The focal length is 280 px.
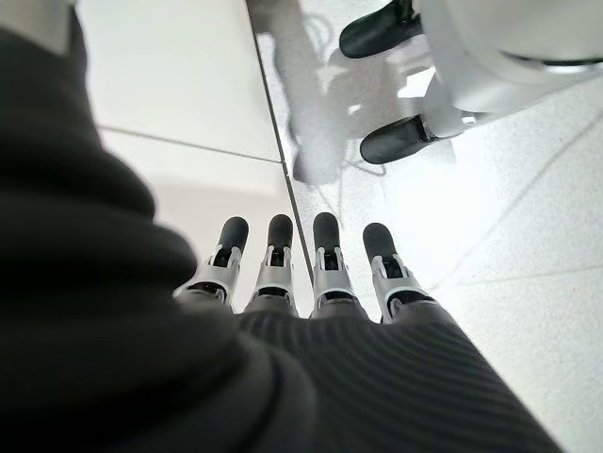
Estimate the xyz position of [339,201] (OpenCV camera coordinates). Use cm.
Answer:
(12.6, -5.6, 56.3)

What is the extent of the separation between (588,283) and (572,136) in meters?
0.243

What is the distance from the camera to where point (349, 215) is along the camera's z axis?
1.840 ft

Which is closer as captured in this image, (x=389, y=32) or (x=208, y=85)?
(x=208, y=85)

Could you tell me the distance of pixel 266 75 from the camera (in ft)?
1.881

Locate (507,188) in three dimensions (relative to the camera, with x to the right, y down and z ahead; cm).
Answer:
(38.9, -6.9, 46.9)

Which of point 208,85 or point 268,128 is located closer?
point 208,85

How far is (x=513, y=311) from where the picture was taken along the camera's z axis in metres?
0.493

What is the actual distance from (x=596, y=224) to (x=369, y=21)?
500mm

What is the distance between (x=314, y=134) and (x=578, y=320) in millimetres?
568

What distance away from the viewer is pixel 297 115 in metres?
0.566

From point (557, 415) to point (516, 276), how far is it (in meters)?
0.277

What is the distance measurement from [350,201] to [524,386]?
467 millimetres

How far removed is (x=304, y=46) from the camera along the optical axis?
54.5cm

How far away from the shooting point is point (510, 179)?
466 mm

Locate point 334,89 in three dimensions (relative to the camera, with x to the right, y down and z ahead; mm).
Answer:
(109, -269, 537)

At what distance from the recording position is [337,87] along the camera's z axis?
53.4 cm

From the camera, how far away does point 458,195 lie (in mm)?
495

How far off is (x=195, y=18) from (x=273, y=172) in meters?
0.221

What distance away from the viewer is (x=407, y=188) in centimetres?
52.0
